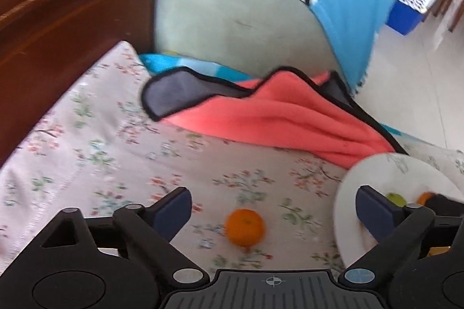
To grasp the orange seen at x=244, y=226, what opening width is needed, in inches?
About 1.3 in.

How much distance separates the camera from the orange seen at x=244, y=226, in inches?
About 8.9 in from the camera.

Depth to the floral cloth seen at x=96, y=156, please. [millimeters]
Estimated at 257 mm.

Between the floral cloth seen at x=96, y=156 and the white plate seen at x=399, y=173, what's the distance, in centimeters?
My estimate is 33.6 cm.

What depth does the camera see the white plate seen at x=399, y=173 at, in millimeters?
The depth is 322 mm.

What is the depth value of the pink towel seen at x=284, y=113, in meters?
Looks like 0.318 m.

